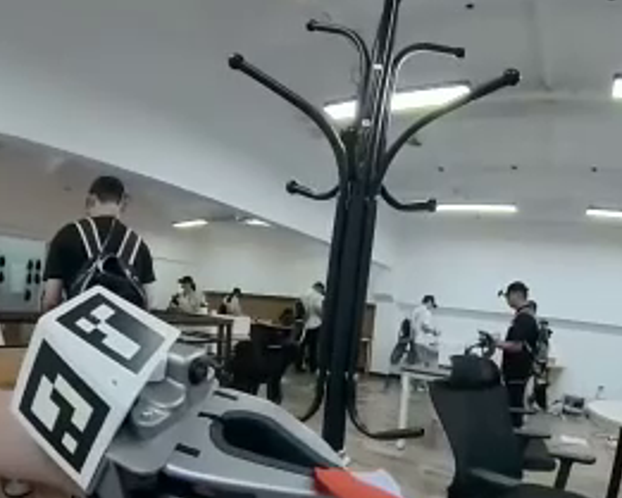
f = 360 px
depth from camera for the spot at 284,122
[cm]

448.0 centimeters.

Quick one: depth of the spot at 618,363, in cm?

385.2 centimeters.

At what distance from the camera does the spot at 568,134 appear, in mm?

3375 millimeters.

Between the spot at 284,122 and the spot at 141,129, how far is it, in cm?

167.6 centimeters.

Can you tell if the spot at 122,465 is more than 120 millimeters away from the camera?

Yes.

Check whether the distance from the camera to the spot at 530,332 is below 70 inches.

No.

